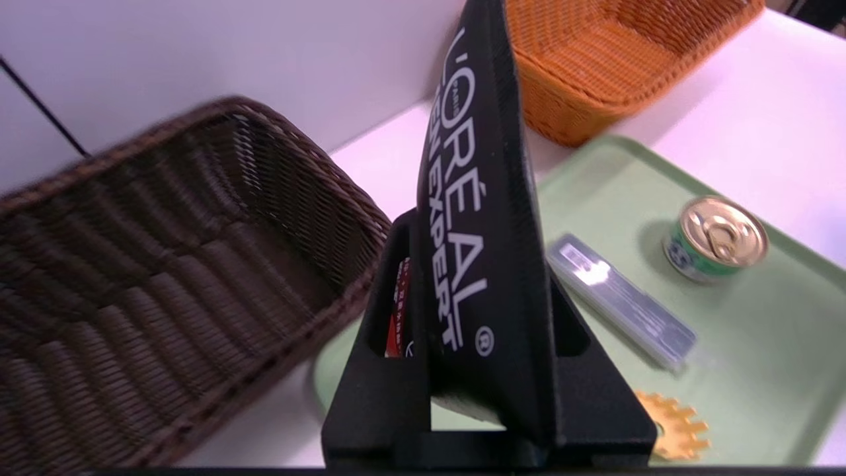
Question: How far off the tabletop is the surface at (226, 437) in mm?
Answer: Relative to the tabletop, the height of the surface at (226, 437) is 0 millimetres.

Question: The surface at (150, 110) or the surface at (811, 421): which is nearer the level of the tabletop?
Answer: The one that's lower is the surface at (811, 421).

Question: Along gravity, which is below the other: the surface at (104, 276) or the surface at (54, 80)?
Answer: Of the surface at (104, 276) and the surface at (54, 80), the surface at (104, 276) is lower.

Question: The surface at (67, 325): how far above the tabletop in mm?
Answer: Relative to the tabletop, the height of the surface at (67, 325) is 19 millimetres.

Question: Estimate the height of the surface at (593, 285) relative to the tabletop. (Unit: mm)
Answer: Relative to the tabletop, the height of the surface at (593, 285) is 17 millimetres.

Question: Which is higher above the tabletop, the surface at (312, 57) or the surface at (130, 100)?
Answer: Of the surface at (312, 57) and the surface at (130, 100), the surface at (130, 100) is higher.

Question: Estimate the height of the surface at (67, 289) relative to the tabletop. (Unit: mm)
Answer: The surface at (67, 289) is 45 millimetres above the tabletop.

